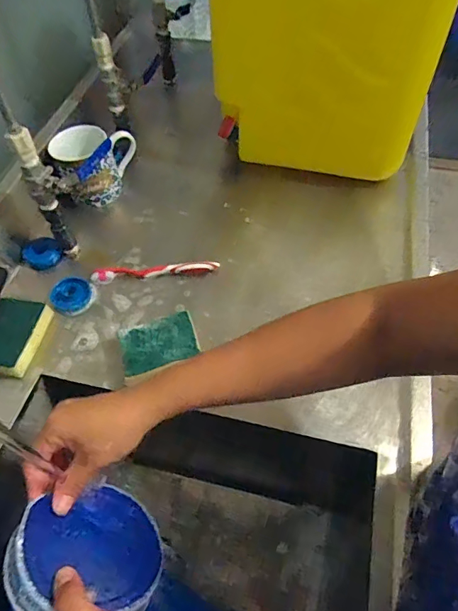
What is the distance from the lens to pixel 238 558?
2.469 ft

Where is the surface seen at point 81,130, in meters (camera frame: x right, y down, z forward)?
(-0.226, -0.269, 0.678)

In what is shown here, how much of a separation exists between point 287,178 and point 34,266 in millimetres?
425

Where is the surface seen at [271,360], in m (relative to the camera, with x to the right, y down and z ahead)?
(0.034, 0.044, 0.355)

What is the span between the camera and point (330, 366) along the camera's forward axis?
37.0cm

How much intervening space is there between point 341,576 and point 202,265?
1.790ft

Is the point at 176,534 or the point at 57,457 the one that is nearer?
the point at 57,457

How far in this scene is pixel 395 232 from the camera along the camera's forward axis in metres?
0.701

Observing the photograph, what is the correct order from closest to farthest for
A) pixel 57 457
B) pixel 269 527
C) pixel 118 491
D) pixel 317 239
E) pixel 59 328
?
pixel 57 457, pixel 118 491, pixel 59 328, pixel 317 239, pixel 269 527

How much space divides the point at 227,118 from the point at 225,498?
67.0 cm

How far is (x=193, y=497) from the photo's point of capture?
2.613 ft

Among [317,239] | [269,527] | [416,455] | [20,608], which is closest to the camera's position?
[20,608]

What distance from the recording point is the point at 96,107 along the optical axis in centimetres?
73.4

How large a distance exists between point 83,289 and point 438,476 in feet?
1.629

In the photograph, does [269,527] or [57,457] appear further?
[269,527]

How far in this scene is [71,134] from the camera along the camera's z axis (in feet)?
2.216

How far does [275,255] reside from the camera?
0.669 metres

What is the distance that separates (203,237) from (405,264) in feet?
1.032

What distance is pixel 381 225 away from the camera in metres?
0.711

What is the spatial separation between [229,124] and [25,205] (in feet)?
1.192

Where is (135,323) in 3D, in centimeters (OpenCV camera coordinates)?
(-12.8, 2.5, 60.5)

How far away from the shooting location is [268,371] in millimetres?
359
